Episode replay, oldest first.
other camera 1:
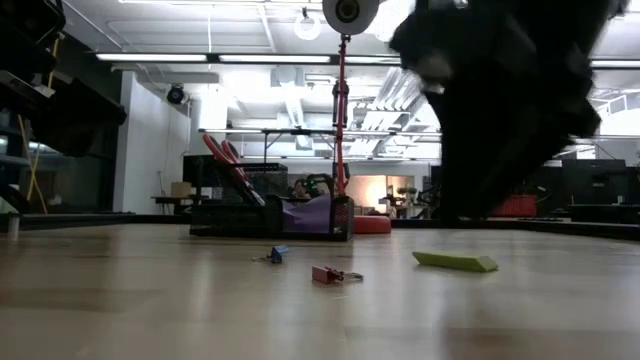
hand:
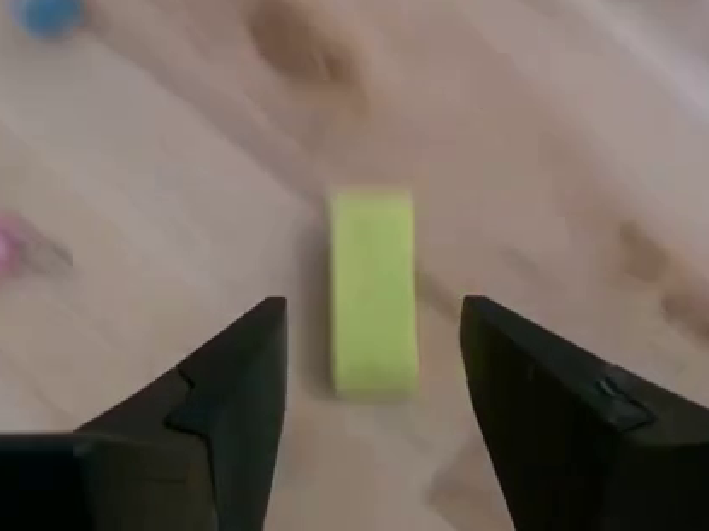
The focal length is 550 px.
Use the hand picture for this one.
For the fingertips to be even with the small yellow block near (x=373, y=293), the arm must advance 0.022 m.
